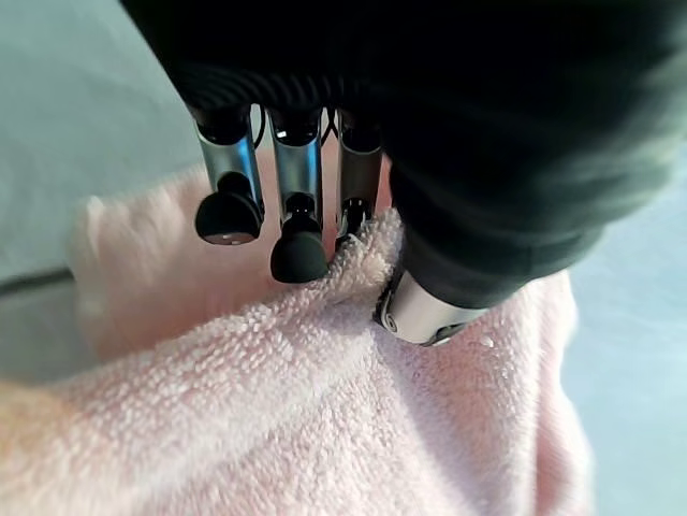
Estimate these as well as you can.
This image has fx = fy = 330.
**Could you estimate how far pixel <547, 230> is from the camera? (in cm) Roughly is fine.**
6 cm

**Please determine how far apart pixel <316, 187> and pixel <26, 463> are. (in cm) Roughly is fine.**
14 cm

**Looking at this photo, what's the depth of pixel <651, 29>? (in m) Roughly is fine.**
0.03 m

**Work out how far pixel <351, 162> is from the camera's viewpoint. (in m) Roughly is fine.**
0.13 m

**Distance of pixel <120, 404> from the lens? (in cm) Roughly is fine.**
12 cm

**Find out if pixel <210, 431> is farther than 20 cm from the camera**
no

